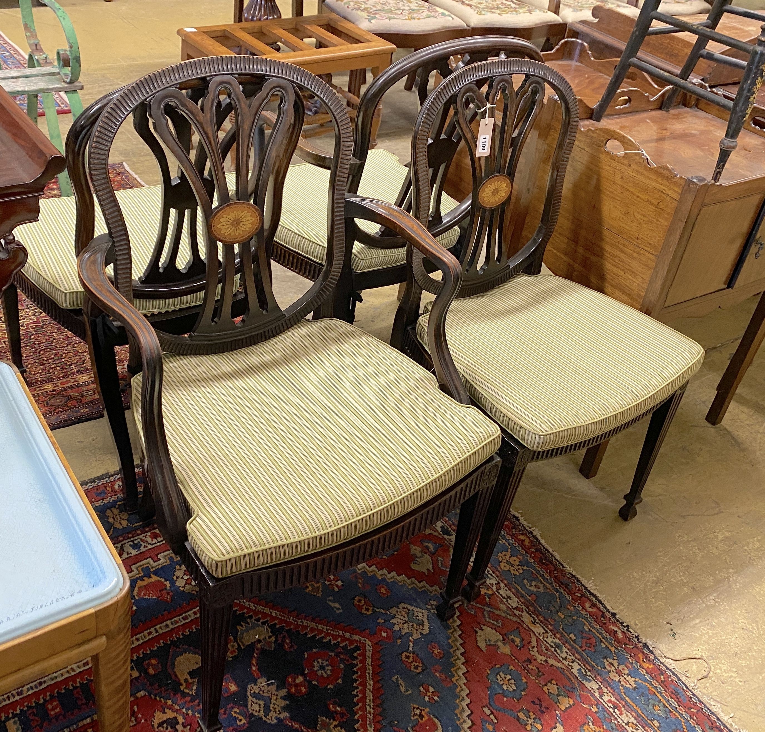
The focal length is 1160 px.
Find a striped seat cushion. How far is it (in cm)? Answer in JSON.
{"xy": [310, 441], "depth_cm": 179.0}
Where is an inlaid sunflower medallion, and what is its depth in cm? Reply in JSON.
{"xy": [235, 222], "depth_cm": 185.0}
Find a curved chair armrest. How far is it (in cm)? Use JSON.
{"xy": [148, 390], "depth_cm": 165.6}
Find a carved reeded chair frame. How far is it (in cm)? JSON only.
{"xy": [494, 250], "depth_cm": 218.5}
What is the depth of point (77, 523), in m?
1.54
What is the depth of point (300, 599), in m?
2.08
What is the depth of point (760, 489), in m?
2.48
